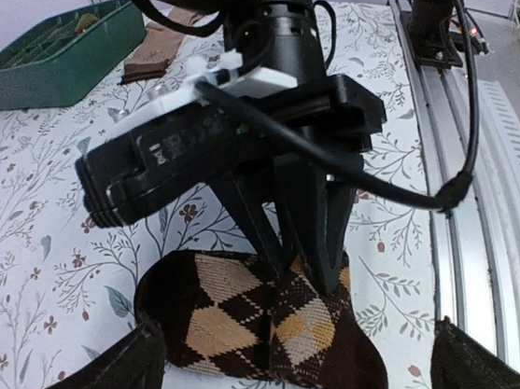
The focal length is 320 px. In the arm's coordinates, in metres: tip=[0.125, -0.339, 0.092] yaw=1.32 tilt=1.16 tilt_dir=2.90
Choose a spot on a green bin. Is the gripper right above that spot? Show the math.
Green bin: pixel (50, 67)
Where the gripper would land: (300, 361)
Error right in the picture ≈ -0.316 m
Error up in the picture ≈ 0.293 m
Picture right, in the arm's axes = (cos(yaw), sin(yaw)) = (cos(1.32), sin(1.32)) = (0.248, 0.969)
Picture up, in the arm's axes = (-sin(yaw), cos(yaw)) = (-0.969, 0.248)
Move = error right × picture right + error up × picture up = -0.316 × (0.248, 0.969) + 0.293 × (-0.969, 0.248) = (-0.362, -0.234) m
Goal = tip + move = (0.125, -0.339) + (-0.362, -0.234) = (-0.237, -0.573) m
Length of the move = √((-0.362)² + (-0.234)²) = 0.431 m
Lined up (within 0.02 m)? 0.431 ≥ 0.02, so no
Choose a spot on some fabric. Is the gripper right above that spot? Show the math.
Fabric: pixel (231, 324)
Where the gripper would land: (300, 361)
Error right in the picture ≈ -0.041 m
Error up in the picture ≈ 0.028 m
Picture right, in the arm's axes = (cos(yaw), sin(yaw)) = (cos(1.32), sin(1.32)) = (0.248, 0.969)
Picture up, in the arm's axes = (-sin(yaw), cos(yaw)) = (-0.969, 0.248)
Move = error right × picture right + error up × picture up = -0.041 × (0.248, 0.969) + 0.028 × (-0.969, 0.248) = (-0.037, -0.033) m
Goal = tip + move = (0.125, -0.339) + (-0.037, -0.033) = (0.088, -0.372) m
Length of the move = √((-0.037)² + (-0.033)²) = 0.050 m
Lined up (within 0.02 m)? 0.050 ≥ 0.02, so no
